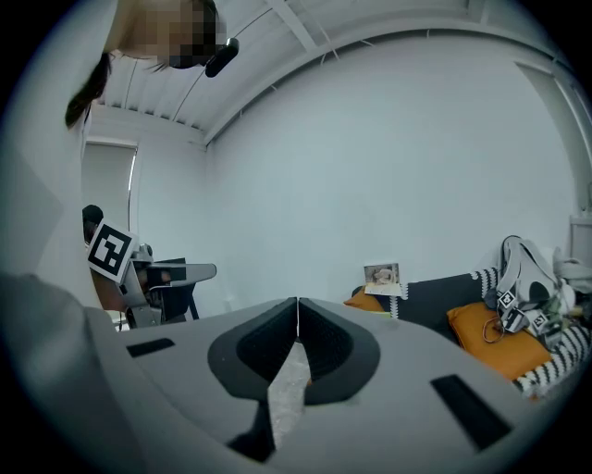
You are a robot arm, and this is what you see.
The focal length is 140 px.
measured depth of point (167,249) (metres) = 1.31
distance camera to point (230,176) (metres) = 1.58
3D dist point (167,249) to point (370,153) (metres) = 2.21
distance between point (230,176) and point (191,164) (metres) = 0.78
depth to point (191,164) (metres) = 1.65
